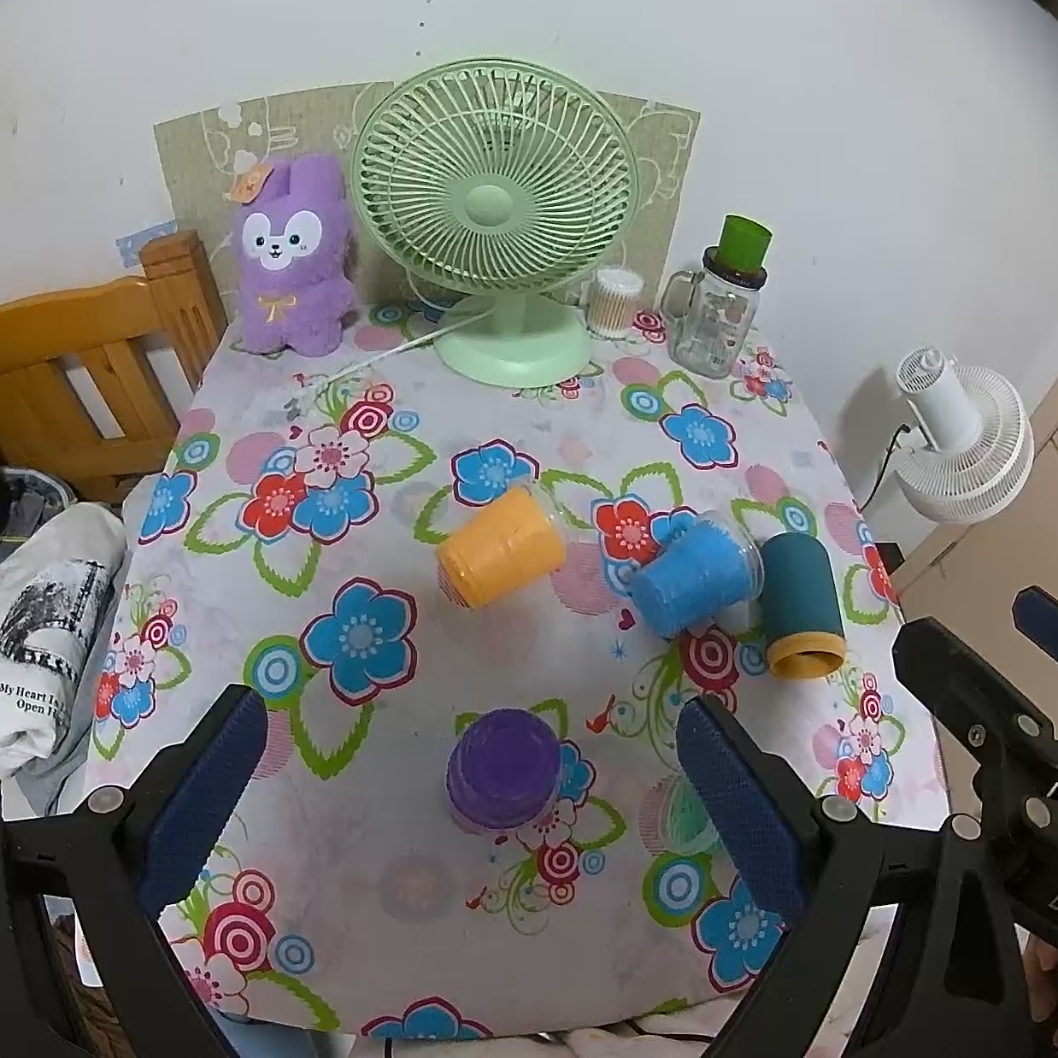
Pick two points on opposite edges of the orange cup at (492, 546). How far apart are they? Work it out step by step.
Actual size ≈ 5.9 cm
Edge pixels: (472, 518), (522, 588)
Size in pixels = √((522 − 472)² + (588 − 518)²) = 86 px
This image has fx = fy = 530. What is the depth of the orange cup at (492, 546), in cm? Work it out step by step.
Distance = focal length × actual size ÷ size in pixels = 530 × 5.9 ÷ 86 = 36.4 cm
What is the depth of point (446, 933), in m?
0.26
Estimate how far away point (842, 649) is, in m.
0.31
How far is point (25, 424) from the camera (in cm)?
64.2
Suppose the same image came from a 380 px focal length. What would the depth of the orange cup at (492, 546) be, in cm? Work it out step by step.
Distance = focal length × actual size ÷ size in pixels = 380 × 5.9 ÷ 86 = 26.1 cm
